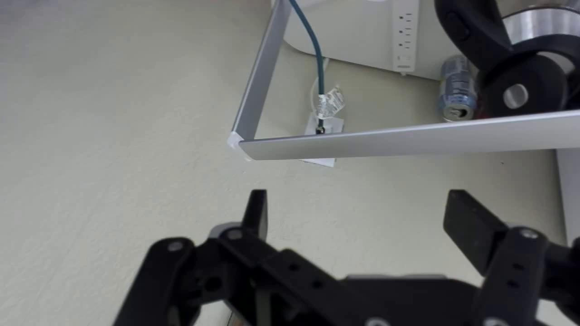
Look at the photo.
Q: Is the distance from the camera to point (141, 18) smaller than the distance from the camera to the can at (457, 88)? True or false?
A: false
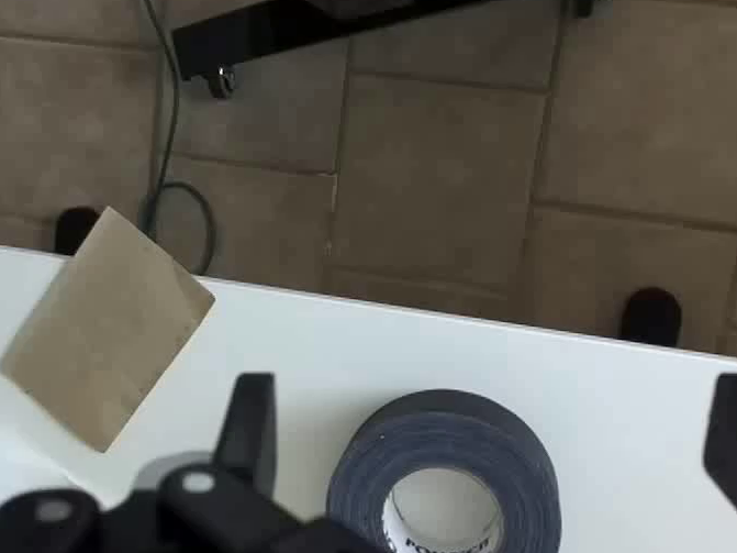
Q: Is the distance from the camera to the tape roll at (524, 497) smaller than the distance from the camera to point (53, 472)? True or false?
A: true
